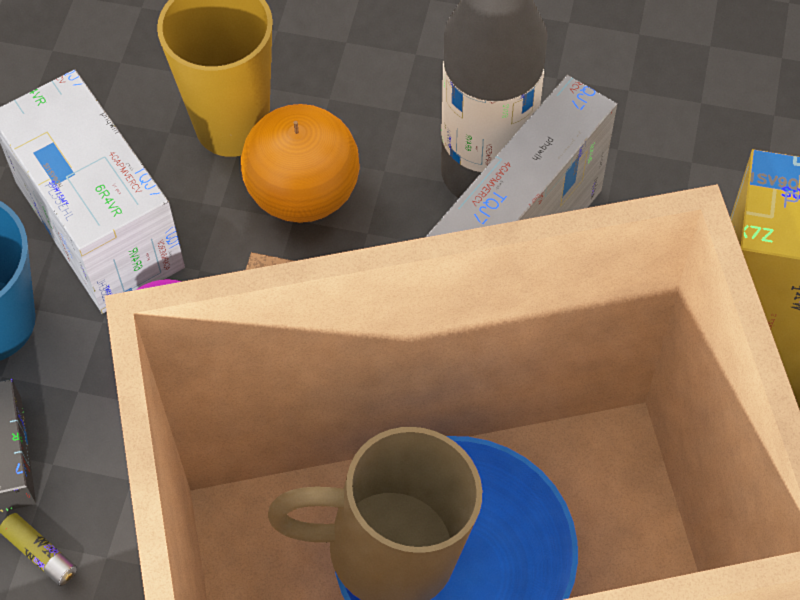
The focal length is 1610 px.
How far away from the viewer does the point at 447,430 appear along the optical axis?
0.943 m

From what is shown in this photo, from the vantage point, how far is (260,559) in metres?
0.921

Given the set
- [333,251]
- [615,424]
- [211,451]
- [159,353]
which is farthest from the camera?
[333,251]

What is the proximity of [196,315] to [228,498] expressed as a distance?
20.4 centimetres

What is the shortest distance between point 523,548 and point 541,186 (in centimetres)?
20.8

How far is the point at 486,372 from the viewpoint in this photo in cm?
88.6

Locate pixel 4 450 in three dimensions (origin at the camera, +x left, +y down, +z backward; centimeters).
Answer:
(22.8, 8.7, -92.9)

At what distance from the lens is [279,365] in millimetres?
828

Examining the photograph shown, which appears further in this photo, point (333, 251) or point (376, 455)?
point (333, 251)

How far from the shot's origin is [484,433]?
0.958 m

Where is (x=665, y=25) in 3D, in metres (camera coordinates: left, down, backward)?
(-0.183, -0.189, -1.109)

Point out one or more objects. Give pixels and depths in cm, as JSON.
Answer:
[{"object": "cup", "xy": [226, 88], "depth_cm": 98.2}, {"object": "box", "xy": [89, 189], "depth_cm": 95.4}]

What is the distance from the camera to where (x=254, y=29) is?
39.96 inches

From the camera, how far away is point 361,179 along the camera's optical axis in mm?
1050

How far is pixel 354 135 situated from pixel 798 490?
1.497 feet

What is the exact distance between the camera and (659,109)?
1075 mm

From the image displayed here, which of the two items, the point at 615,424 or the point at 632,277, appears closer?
the point at 632,277

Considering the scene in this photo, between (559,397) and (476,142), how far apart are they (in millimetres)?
165
